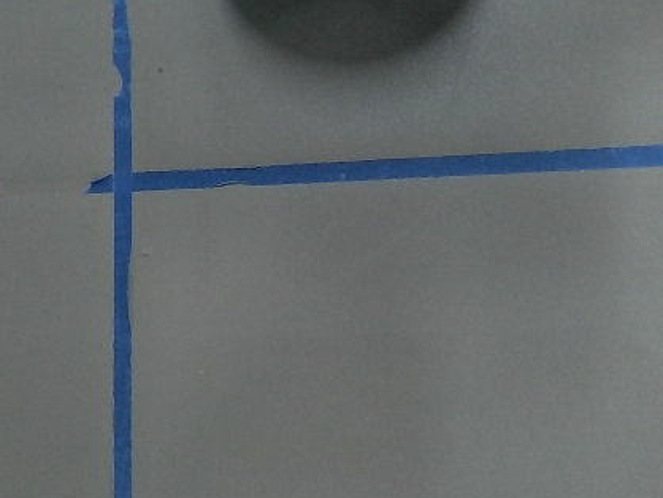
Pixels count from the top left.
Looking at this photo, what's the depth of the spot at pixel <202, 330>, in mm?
364 mm

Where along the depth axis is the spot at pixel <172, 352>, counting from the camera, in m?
0.365 m

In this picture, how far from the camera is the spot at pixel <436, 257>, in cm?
35.6 cm

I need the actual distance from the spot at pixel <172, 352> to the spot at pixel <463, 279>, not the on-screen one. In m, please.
0.148 m

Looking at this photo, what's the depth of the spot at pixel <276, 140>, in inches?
14.4 in

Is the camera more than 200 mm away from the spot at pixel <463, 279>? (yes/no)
Yes

